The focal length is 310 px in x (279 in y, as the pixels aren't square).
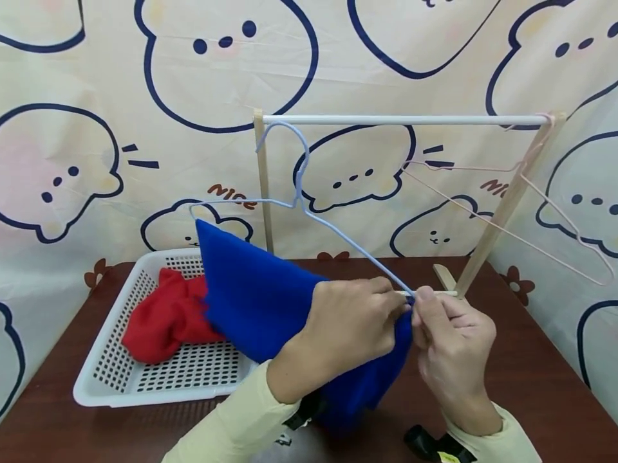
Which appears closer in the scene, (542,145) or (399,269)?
(542,145)

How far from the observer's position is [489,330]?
0.278 metres

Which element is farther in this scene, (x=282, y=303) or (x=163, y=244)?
(x=163, y=244)

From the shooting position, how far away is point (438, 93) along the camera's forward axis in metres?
0.564

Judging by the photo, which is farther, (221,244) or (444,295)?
(221,244)

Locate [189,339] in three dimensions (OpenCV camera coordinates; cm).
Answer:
(-22.7, 22.8, 58.0)

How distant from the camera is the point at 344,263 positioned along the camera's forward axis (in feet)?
2.711

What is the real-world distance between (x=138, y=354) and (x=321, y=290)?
424mm

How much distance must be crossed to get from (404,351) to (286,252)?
1.560 ft

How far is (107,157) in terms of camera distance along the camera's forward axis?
0.604 metres

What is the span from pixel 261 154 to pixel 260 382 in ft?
1.056

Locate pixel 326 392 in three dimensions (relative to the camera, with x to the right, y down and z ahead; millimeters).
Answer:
(18, 186, 319)

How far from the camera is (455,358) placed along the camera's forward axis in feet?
0.868

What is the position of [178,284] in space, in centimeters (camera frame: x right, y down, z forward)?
(-27.1, 12.1, 63.4)

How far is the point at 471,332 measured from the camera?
276mm

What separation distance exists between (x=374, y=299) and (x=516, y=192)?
0.401 meters

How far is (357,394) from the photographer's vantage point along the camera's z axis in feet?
1.148

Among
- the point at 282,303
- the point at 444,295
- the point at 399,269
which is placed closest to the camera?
the point at 444,295

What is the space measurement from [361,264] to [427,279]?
0.169m

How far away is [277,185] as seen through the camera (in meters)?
0.671

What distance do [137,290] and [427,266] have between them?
70.0 cm

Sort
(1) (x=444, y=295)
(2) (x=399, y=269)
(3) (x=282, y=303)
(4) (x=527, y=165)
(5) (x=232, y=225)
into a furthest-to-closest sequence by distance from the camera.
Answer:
1. (2) (x=399, y=269)
2. (5) (x=232, y=225)
3. (4) (x=527, y=165)
4. (3) (x=282, y=303)
5. (1) (x=444, y=295)

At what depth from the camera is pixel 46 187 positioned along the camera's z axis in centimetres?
53.8
